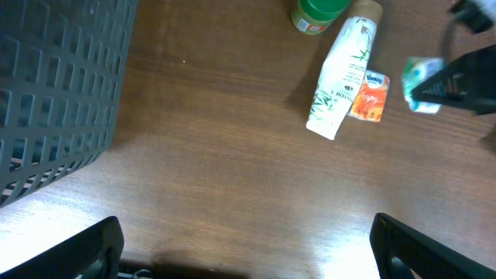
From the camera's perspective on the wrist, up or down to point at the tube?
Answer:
Up.
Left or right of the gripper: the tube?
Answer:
Right.
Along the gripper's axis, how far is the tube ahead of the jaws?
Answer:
0.330 m.
